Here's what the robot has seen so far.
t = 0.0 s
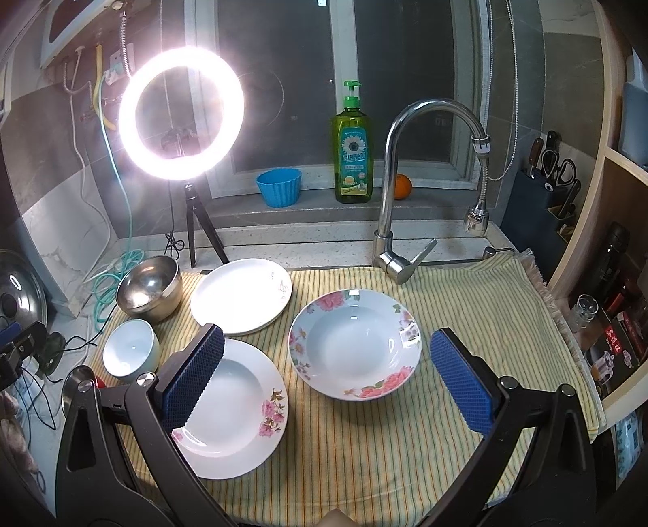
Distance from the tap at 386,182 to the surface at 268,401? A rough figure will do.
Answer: ~0.36 metres
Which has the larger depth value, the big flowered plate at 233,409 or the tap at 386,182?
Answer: My answer is the tap.
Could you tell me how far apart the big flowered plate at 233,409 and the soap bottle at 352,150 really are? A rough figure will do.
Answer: It's about 0.52 metres.
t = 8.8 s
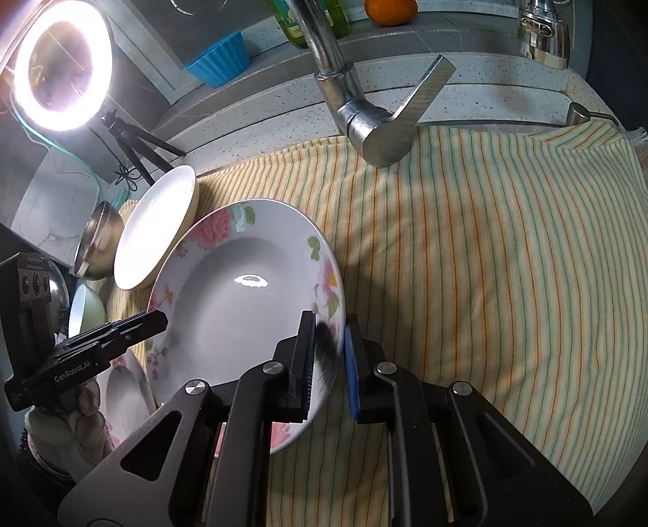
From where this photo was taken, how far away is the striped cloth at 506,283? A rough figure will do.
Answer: It's roughly 0.12 metres from the lens.
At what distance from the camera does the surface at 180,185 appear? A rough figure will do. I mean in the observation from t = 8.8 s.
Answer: The depth is 0.29 metres.
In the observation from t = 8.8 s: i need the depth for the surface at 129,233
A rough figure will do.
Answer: Close to 0.29 metres.
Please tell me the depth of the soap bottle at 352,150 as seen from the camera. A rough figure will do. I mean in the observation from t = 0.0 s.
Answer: That's 0.50 metres.
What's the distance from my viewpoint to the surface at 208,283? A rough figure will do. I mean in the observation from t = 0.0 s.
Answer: It's 0.43 metres away.
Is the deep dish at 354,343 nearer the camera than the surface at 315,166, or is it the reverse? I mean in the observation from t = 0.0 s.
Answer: Going with the deep dish at 354,343.
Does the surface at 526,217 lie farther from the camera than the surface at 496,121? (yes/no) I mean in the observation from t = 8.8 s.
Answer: no
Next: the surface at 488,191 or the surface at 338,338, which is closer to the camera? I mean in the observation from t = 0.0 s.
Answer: Closer: the surface at 338,338
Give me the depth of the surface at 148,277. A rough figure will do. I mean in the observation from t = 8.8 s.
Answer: About 0.21 metres from the camera.
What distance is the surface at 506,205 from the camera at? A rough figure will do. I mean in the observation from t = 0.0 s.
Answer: 0.54 metres.
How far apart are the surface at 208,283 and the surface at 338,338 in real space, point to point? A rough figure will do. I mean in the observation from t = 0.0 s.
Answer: Around 0.26 metres, point to point.
